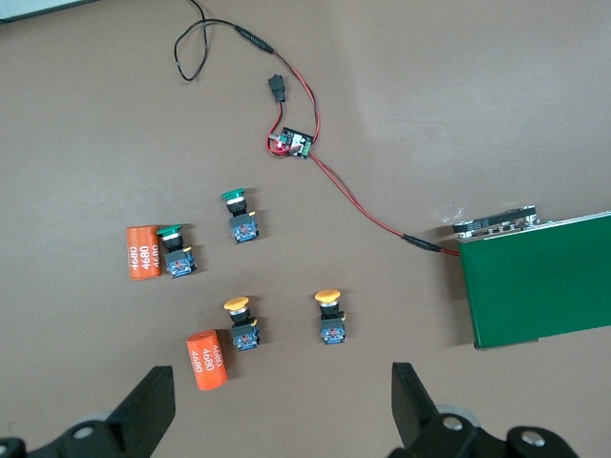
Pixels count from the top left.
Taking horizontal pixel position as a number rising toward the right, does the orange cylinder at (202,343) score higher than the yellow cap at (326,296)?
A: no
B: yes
A
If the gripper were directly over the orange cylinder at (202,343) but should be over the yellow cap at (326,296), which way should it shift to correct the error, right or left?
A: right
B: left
A
